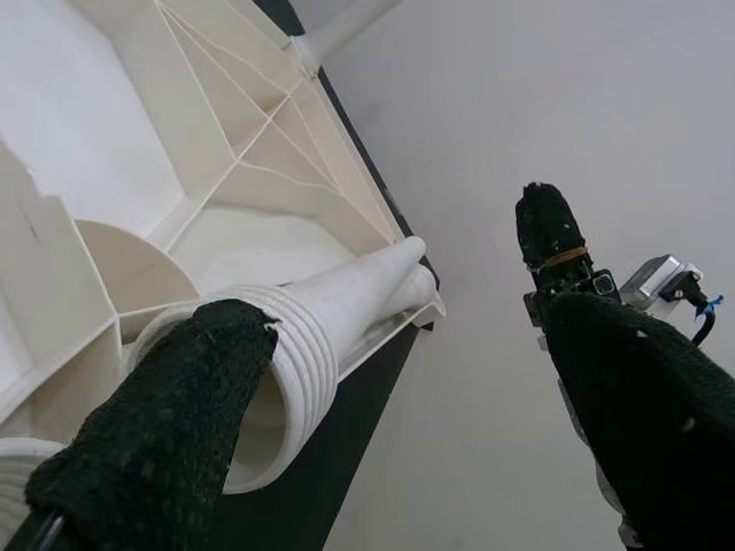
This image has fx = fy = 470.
Please report the distance between the lens and the point at (148, 136). Measure in millimetres.
~263mm.
Depth to the point at (304, 419), please. Measure in millimetres.
~121mm.
which of the point at (57, 217) and the point at (586, 336) does the camera see from farther away
The point at (57, 217).
nearer the camera? the point at (167, 369) or the point at (167, 287)
The point at (167, 369).
How far is the point at (304, 419) located from the point at (116, 367) in millimetres?
~52mm.
What is the direct line distance between the point at (586, 336) and the point at (57, 217) in millimetres?
~142mm.
